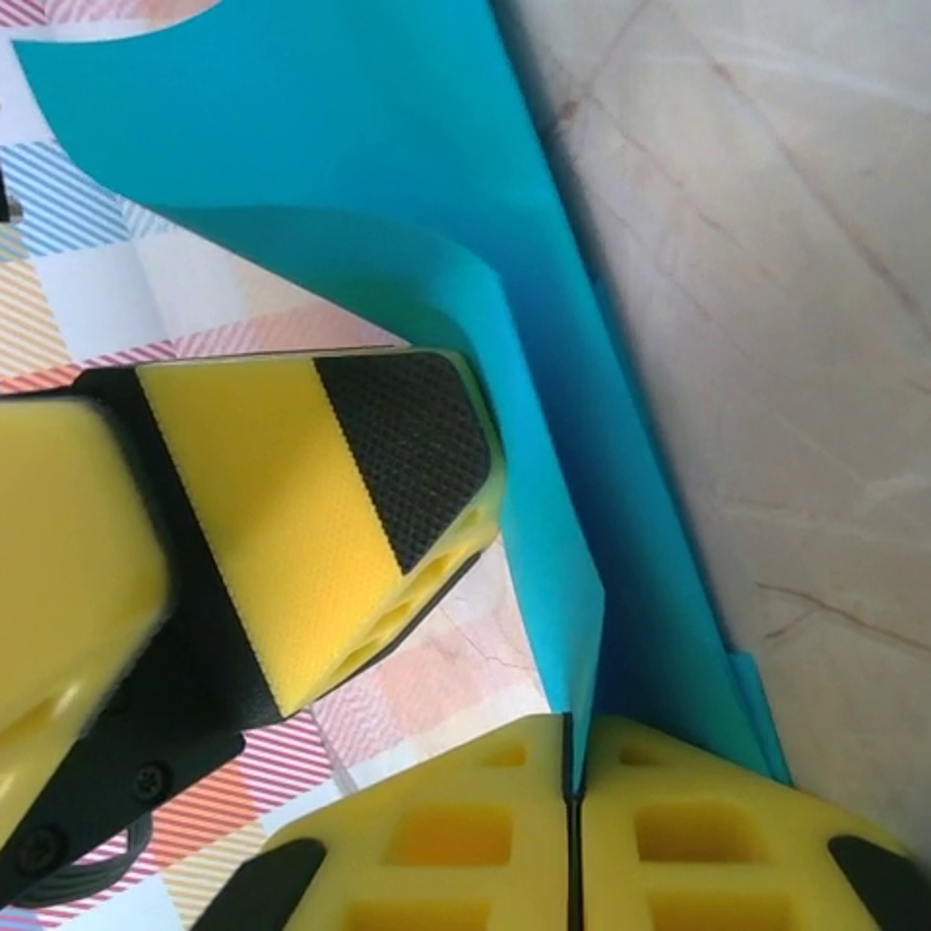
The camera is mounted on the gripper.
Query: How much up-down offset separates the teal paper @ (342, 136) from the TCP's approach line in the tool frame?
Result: 6.8 centimetres up in the wrist view.
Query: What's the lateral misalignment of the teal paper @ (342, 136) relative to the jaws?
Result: 2.9 centimetres left.
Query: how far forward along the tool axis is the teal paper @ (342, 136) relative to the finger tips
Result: Around 3.3 centimetres to go.
